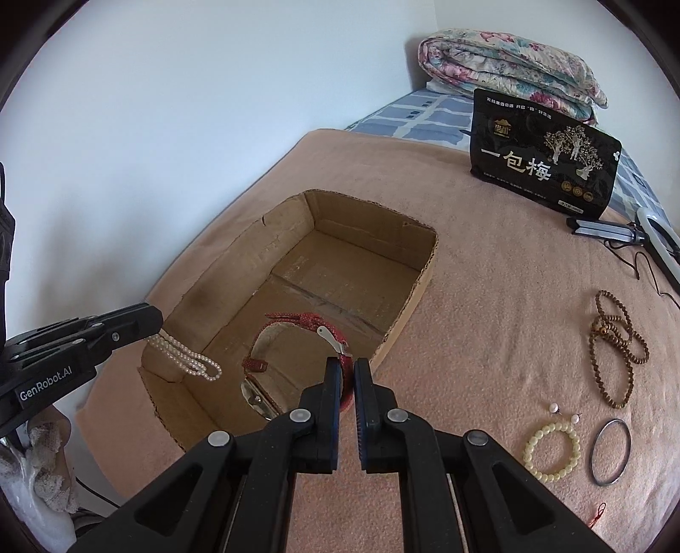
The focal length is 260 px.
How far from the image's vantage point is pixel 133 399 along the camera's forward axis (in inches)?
9.15

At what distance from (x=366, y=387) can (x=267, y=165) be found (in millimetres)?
494

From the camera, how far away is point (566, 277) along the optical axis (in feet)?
0.749

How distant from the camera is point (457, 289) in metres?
0.248

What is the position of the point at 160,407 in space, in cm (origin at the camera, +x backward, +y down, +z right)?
(-16.1, 9.1, -14.8)

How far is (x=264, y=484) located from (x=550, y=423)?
0.237 m

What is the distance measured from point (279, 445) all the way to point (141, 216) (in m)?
0.394

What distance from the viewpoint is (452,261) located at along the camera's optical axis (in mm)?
268

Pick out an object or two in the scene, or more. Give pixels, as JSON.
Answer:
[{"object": "white pearl necklace", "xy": [191, 360]}, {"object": "red-strapped watch", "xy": [297, 327]}, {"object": "ring light", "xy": [659, 238]}, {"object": "brown bead necklace", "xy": [616, 340]}, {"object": "open cardboard box", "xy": [425, 279]}, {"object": "pale bead bracelet", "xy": [552, 448]}]

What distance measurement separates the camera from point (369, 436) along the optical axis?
69 millimetres

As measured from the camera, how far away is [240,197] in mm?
413

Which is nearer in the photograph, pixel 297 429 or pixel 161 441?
pixel 297 429

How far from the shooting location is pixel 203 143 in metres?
0.325

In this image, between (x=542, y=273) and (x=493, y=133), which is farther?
(x=493, y=133)

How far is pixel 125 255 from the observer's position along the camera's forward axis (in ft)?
0.939

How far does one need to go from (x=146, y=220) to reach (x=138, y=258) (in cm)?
6.0

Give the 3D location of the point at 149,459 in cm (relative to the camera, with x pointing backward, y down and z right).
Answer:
(-18.8, 18.5, -21.7)

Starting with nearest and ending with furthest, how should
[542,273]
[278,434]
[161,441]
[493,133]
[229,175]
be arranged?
[278,434], [161,441], [542,273], [493,133], [229,175]
